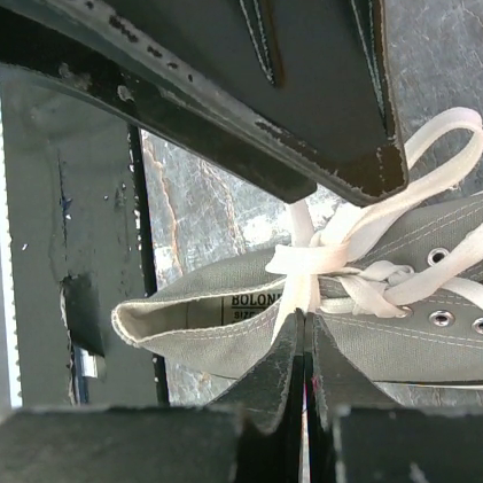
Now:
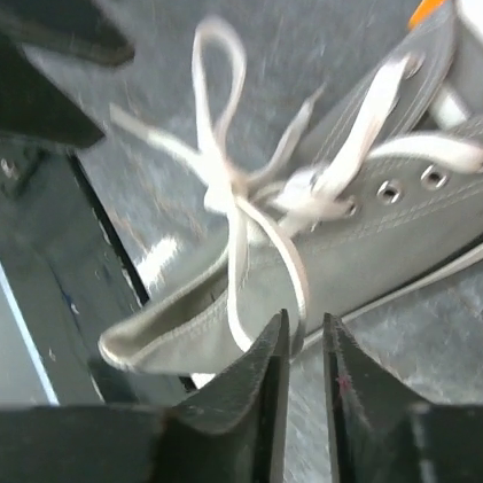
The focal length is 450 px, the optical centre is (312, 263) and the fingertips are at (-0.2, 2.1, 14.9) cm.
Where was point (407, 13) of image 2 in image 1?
out of view
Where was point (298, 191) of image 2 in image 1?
[370, 285]
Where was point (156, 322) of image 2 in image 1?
[171, 307]
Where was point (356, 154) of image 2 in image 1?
[436, 282]
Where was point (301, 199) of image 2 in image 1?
[369, 293]
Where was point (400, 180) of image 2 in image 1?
[456, 315]
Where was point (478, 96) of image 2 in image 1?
out of view
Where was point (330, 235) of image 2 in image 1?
[374, 321]
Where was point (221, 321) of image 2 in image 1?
[236, 340]
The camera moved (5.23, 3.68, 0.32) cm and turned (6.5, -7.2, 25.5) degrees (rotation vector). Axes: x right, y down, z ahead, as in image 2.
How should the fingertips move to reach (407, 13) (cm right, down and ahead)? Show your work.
Same point in image 1: out of view, so can't triangulate
Estimated depth ≈ 20.9 cm
Right of the camera ≈ 4.5 cm
Down from the camera ≈ -11.8 cm
From the fingertips = (right, down, depth) - fingertips = (4.5, -11.8, 20.9) - (-0.2, 2.1, 14.9) = (4.7, -13.9, 6.0) cm
Between the fingers? no
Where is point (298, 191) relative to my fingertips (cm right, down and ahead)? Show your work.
Same point in image 1: (370, 285)
Lens distortion: small
Corrected for the turn = (370, 285) rotated by (-6.5, 7.2, -25.5) degrees = (443, 295)
Parallax in x = 443 - 298 = 145 px
Pixels from centre = 443 - 312 = 131 px
Depth = (focal length × move right - pixels from centre × move ahead) / parallax = (450 × 5.23 - 131 × 0.32) / 145 = (2353.5 - 41.92) / 145 = 2311.58 / 145 = 15.9 cm
Right of the camera = (x - centre x) × depth / focal length = (298 - 312) × 15.9 / 450 = -0.5 cm
Down from the camera = (y - centre y) × depth / focal length = (191 - 263) × 15.9 / 450 = -2.5 cm
From the fingertips = (right, down, depth) - fingertips = (-0.5, -2.5, 15.9) - (-0.2, 2.1, 14.9) = (-0.3, -4.6, 1.0) cm
Between the fingers? no
